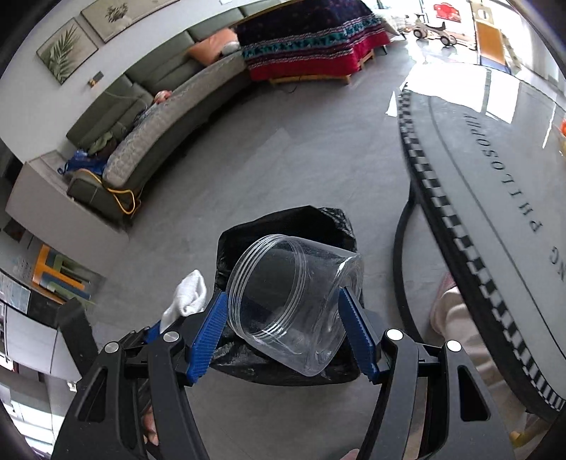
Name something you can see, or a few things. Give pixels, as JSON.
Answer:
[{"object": "clear plastic jar", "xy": [293, 301]}, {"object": "table", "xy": [495, 184]}]

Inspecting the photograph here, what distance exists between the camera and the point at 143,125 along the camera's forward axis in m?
1.031

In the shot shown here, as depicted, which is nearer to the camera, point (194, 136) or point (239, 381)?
point (239, 381)

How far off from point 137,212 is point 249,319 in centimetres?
163.8

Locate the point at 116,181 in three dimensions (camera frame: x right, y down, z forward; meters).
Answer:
(-1.038, -0.354, 1.030)

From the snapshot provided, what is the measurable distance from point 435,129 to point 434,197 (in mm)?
124

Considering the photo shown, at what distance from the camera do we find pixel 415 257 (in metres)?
0.536

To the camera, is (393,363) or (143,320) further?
(143,320)

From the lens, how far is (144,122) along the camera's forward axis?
1059 millimetres

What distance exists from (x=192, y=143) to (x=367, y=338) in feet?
5.899

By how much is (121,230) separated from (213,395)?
1.241 meters

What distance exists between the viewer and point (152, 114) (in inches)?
41.84

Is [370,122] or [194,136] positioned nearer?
[370,122]

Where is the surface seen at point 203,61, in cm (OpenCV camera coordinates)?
(-71.9, -159.9, 137.4)

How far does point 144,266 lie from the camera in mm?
1002

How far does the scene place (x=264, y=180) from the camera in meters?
0.932

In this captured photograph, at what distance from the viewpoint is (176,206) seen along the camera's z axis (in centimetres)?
113.1

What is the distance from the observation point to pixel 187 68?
1378 mm
